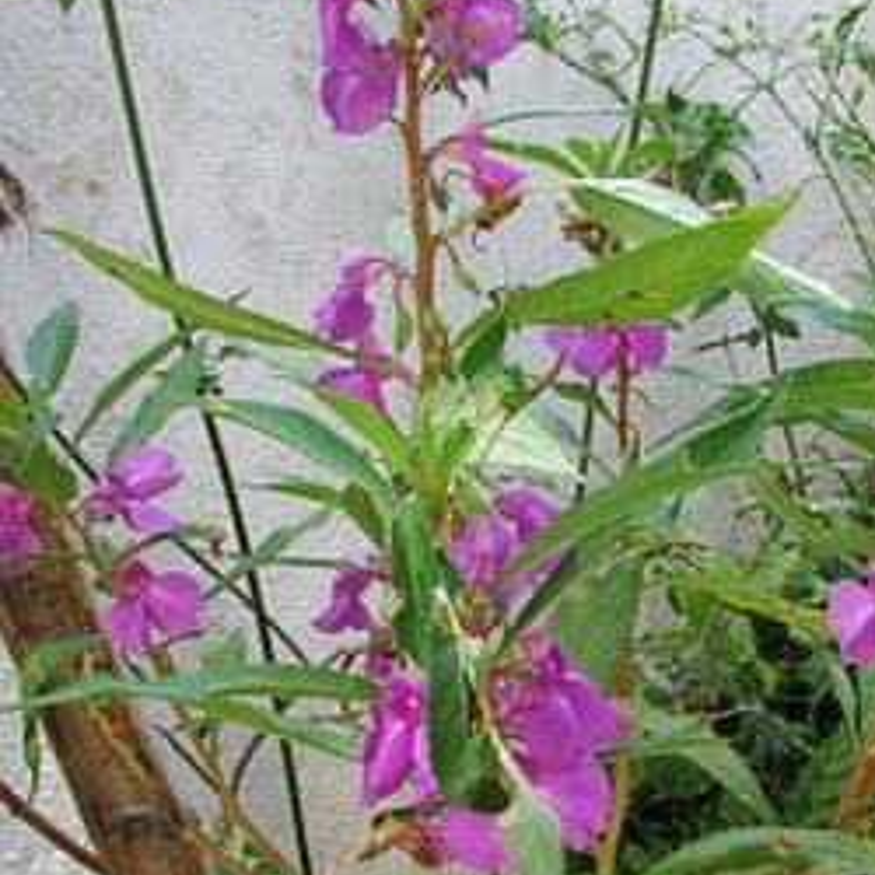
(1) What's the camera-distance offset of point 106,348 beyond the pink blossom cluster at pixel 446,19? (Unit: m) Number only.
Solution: 0.36
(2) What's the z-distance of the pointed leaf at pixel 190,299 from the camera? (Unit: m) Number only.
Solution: 1.01
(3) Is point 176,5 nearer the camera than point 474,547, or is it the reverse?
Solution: point 474,547
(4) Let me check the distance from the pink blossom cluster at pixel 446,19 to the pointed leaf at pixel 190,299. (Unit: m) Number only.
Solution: 0.15
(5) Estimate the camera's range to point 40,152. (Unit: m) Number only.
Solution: 1.40
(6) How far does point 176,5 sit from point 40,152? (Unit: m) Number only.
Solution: 0.14
